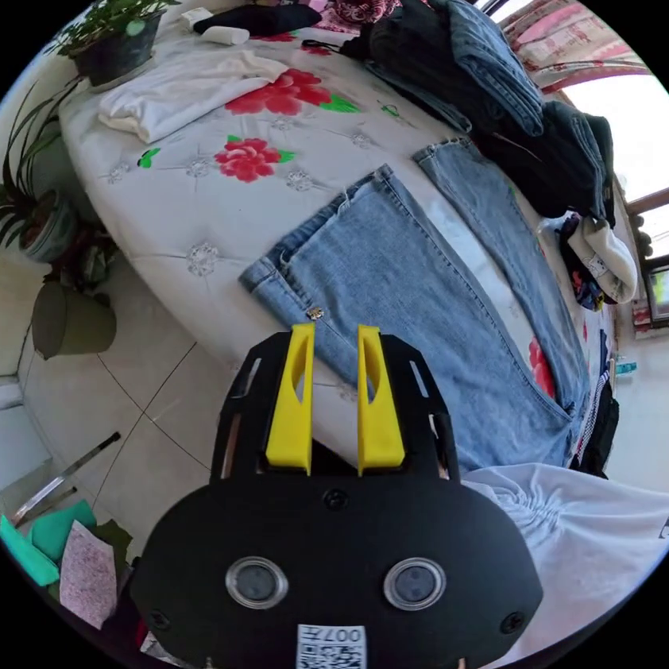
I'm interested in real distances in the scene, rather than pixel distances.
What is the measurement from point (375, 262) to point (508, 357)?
0.282 meters

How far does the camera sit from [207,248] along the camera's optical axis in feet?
0.641

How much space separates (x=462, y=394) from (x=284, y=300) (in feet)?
0.826

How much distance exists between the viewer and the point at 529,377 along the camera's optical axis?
331 millimetres

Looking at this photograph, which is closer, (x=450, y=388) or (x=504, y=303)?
(x=450, y=388)

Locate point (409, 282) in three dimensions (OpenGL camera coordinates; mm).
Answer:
(90, 63, -257)

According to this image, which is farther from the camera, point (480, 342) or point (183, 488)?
point (183, 488)

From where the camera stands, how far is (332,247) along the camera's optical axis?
0.231 metres

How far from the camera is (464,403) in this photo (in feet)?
0.877

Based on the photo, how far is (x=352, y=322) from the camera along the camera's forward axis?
0.228m

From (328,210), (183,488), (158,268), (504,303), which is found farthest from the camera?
(183,488)

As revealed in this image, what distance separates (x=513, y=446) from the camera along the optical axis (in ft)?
1.056

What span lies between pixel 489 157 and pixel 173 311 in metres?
0.731

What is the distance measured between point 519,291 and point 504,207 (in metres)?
0.206

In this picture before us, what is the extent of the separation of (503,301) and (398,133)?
356 millimetres

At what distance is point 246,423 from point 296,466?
23mm

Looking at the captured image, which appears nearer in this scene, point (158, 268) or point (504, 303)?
point (158, 268)

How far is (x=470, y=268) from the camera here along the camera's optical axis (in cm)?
30.7

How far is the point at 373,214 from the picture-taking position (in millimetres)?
251

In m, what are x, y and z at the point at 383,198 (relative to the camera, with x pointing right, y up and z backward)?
(0.063, 0.178, -0.258)

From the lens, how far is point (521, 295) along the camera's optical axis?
353mm

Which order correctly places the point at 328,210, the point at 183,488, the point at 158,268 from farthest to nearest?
the point at 183,488 > the point at 328,210 > the point at 158,268

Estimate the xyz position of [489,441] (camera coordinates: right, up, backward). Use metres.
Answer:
(0.250, -0.176, -0.288)
